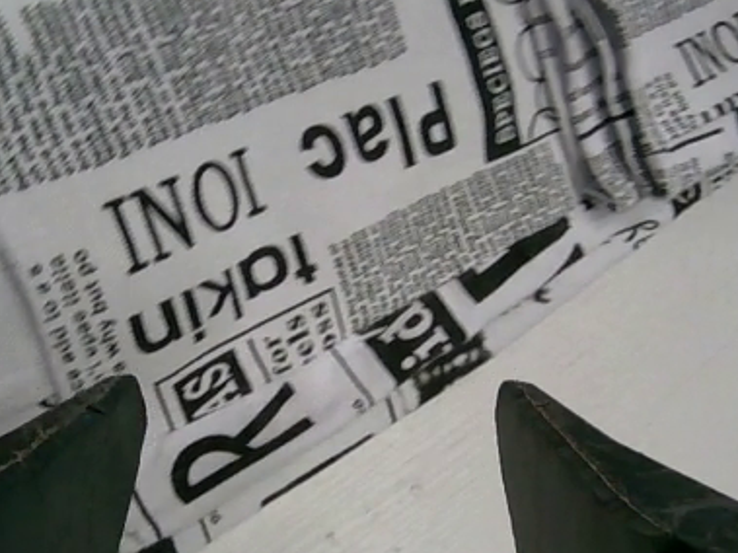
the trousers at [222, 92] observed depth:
207 mm
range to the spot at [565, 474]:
102 mm
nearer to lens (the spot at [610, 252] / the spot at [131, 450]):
The spot at [131, 450]
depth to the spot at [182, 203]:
199 mm
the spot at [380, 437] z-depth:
247 mm
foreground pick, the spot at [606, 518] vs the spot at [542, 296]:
The spot at [606, 518]
